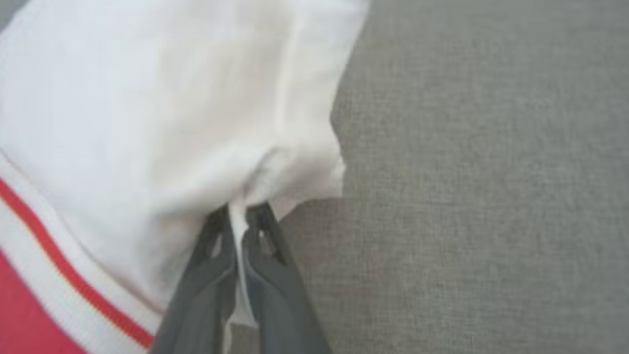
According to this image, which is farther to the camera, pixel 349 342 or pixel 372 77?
pixel 372 77

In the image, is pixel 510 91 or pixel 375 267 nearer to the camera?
pixel 375 267

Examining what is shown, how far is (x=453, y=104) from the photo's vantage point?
171 mm

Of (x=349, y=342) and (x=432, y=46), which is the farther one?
(x=432, y=46)

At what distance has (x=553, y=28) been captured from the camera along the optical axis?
189 mm

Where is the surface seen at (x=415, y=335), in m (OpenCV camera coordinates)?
(0.034, 0.054, 0.133)

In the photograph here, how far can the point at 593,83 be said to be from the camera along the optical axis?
0.567 feet

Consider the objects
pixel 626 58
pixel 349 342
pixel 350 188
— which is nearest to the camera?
pixel 349 342

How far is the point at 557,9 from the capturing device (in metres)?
0.194

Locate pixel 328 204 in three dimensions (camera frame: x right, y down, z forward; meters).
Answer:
(0.005, 0.011, 0.154)

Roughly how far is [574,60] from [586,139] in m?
0.040

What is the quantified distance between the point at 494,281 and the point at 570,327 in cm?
2.6

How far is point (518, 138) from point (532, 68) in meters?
0.037

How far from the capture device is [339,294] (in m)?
0.139

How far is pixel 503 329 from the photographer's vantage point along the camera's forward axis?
0.132m

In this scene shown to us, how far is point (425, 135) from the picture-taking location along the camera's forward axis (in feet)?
0.542

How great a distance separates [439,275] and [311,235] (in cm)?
4.8

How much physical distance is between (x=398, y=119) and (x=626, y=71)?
0.314 feet

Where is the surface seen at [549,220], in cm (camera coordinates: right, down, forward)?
(8.3, 1.6, 14.7)

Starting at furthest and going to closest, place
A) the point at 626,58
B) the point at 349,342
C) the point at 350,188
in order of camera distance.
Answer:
1. the point at 626,58
2. the point at 350,188
3. the point at 349,342

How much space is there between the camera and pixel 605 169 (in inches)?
6.09

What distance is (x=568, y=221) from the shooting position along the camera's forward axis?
0.146 meters
